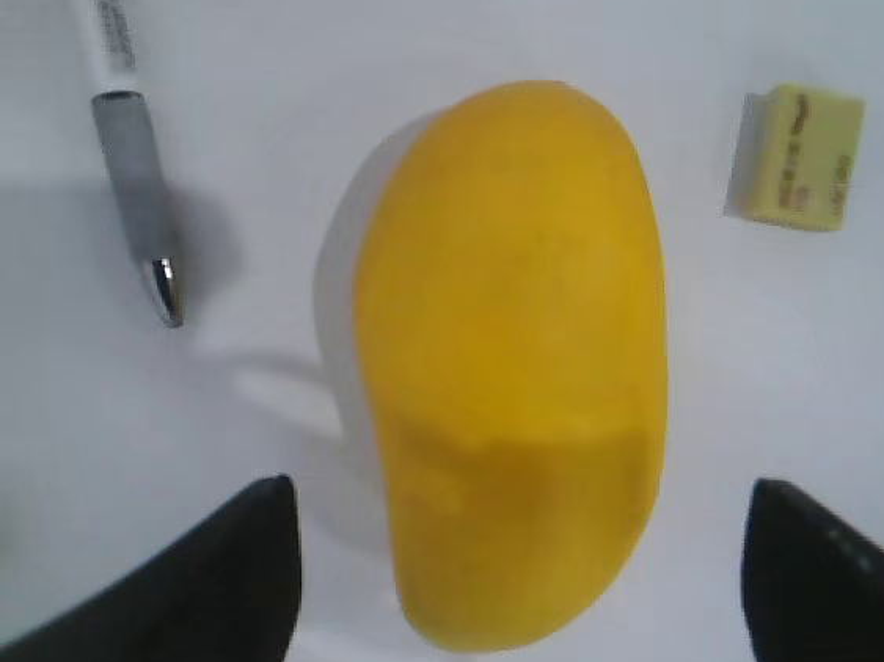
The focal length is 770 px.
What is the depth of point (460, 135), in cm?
15.1
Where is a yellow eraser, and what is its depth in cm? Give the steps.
Position in the image: (799, 156)
Edges: (791, 224), (820, 89)
Size in the image = √((820 − 791)² + (224 − 89)²) = 138 px
Real size ≈ 3.2 cm
Distance = focal length × real size / size in the image = 770 × 3.2 / 138 = 17.9 cm
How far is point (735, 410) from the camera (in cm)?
19.6
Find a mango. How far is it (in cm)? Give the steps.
Position in the image: (511, 355)
Edges: (491, 89), (538, 639)
Size in the image = √((538 − 491)² + (639 − 89)²) = 552 px
Real size ≈ 11.1 cm
Distance = focal length × real size / size in the image = 770 × 11.1 / 552 = 15.5 cm
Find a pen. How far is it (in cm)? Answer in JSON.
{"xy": [129, 151], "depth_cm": 17.8}
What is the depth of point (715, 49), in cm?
19.2
